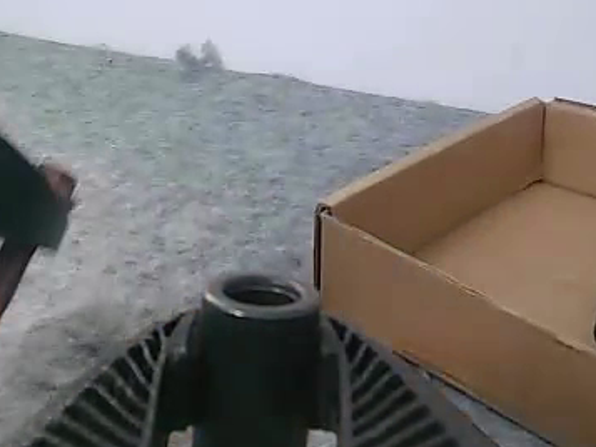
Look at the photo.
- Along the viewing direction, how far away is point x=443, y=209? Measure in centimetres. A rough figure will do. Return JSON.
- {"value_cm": 30}
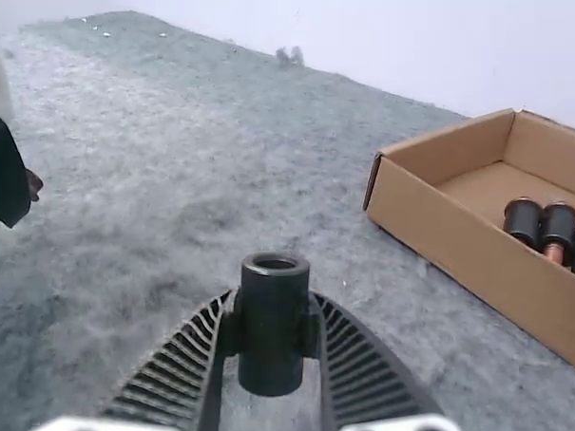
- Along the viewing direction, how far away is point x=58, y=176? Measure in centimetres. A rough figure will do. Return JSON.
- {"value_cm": 27}
